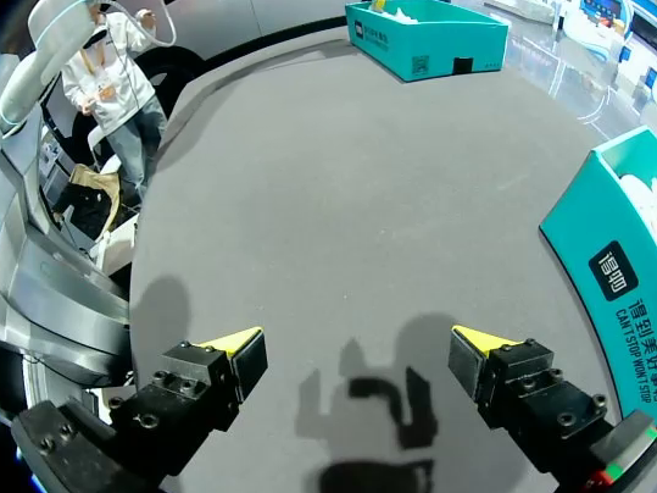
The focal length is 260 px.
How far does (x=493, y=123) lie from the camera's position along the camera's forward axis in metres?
0.351

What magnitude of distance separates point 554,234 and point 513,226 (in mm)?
57

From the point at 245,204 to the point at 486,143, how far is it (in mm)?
389

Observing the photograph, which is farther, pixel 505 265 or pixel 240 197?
pixel 240 197

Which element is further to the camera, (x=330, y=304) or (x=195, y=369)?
(x=330, y=304)

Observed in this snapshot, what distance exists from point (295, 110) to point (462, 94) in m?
0.342

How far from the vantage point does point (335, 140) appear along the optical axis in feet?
1.294

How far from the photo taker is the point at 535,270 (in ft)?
0.758

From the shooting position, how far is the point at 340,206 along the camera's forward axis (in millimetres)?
330

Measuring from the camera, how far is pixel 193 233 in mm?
368

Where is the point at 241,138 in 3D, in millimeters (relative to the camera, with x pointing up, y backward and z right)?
(209, -460, -175)

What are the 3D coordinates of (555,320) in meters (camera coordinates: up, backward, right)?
(-0.087, -0.198, 0.250)

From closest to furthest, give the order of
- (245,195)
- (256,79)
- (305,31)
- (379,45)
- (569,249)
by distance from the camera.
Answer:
1. (569,249)
2. (245,195)
3. (379,45)
4. (256,79)
5. (305,31)

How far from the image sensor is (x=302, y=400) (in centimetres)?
23.0

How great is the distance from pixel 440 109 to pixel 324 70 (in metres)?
0.330

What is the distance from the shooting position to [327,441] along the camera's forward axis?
205 millimetres

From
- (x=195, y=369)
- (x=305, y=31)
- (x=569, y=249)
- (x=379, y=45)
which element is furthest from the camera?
(x=305, y=31)

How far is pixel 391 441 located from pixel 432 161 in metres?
0.354

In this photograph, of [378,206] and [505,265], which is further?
[378,206]

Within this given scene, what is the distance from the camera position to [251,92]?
56.5 centimetres

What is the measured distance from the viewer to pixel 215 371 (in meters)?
0.075

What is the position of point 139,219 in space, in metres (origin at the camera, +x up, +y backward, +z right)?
(0.052, -0.427, -0.392)

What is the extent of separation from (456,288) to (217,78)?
3.092 feet
